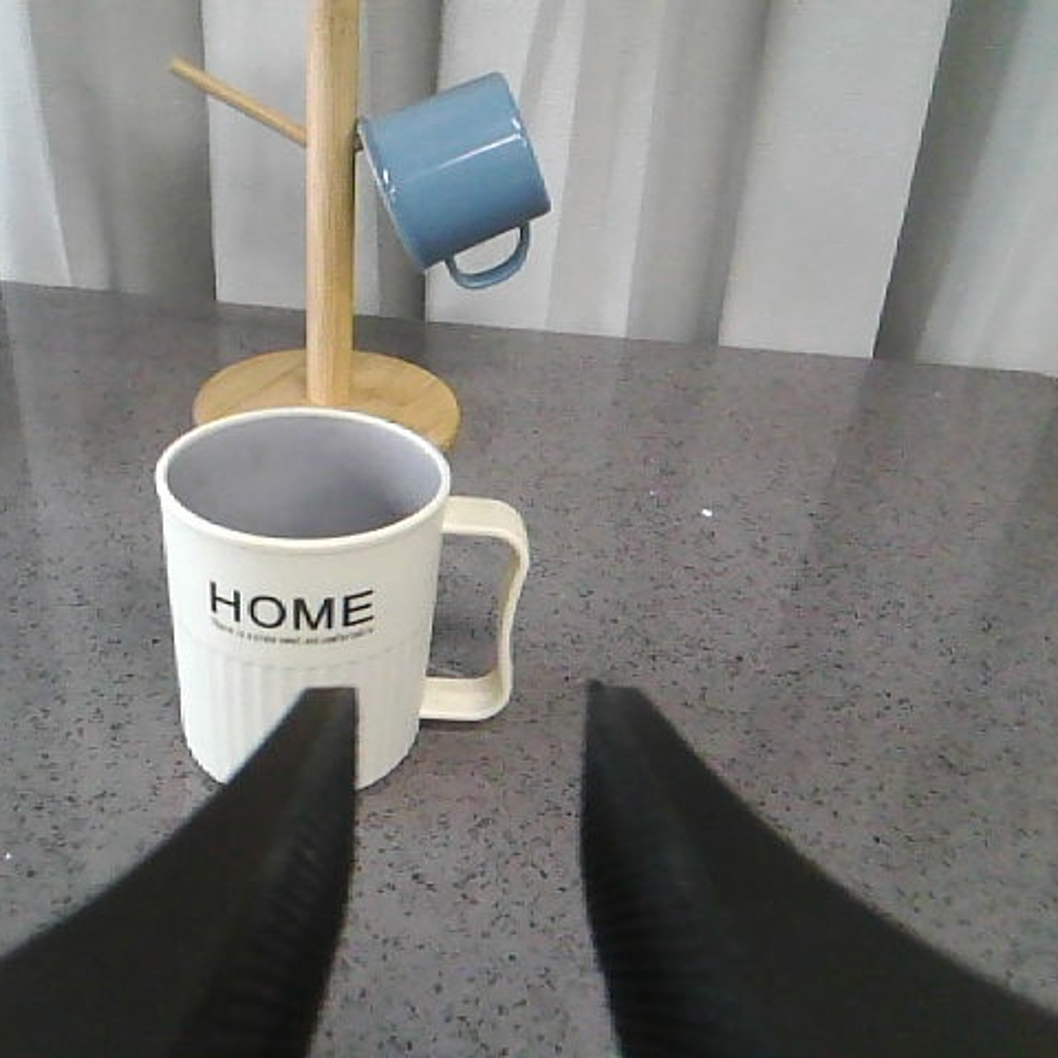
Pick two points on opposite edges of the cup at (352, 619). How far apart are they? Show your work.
Real size ≈ 11.6 cm
Endpoints: (330, 412), (371, 782)
Apparent size = √((371 - 330)² + (782 - 412)²) = 372 px
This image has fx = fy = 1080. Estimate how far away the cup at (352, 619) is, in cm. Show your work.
Depth = focal length · real size / apparent size = 1080 · 11.6 / 372 = 33.7 cm
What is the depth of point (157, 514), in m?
0.465
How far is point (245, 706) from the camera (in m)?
0.310
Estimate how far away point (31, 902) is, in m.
0.295
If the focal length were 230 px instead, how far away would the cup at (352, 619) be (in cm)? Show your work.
Depth = focal length · real size / apparent size = 230 · 11.6 / 372 = 7.2 cm
